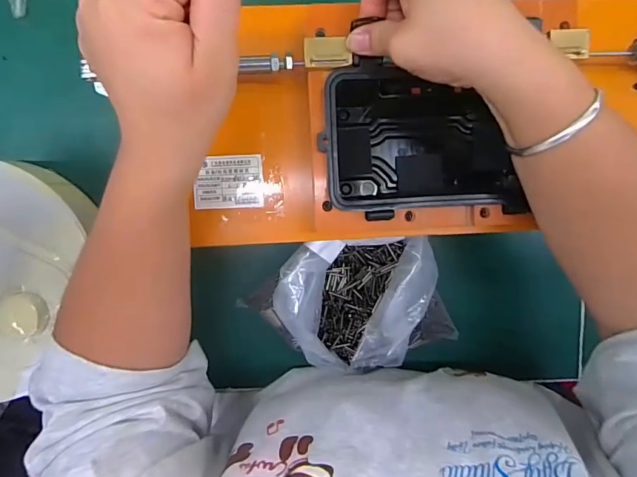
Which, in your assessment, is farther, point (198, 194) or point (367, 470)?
point (198, 194)

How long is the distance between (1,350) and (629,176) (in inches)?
18.45

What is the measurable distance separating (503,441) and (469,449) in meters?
0.02

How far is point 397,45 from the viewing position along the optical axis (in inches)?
9.76

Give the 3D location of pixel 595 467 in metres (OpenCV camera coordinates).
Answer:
(0.184, 0.152, 0.282)

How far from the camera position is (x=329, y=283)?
39.2cm

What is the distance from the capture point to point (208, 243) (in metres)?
0.34

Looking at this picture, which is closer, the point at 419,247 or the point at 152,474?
the point at 152,474

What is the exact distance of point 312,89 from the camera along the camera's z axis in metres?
0.30

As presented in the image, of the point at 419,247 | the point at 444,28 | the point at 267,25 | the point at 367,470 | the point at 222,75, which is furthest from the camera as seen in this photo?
the point at 419,247

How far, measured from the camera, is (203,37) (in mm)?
192

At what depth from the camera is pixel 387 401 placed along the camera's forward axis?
0.32m

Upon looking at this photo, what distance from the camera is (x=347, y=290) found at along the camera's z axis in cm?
39.7

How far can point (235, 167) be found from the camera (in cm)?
32.7

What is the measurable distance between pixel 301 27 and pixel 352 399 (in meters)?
0.28

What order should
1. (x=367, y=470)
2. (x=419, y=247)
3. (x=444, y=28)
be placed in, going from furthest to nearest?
(x=419, y=247)
(x=367, y=470)
(x=444, y=28)

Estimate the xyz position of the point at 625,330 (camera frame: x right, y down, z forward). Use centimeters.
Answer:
(20.9, 6.3, 28.9)

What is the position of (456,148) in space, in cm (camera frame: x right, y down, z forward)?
(12.3, -8.0, 37.7)

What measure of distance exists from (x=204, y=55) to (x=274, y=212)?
0.15 meters

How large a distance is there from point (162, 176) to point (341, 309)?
21.5cm

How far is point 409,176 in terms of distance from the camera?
0.38 m

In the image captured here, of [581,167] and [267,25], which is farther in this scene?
[267,25]

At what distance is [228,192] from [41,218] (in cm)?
16.1
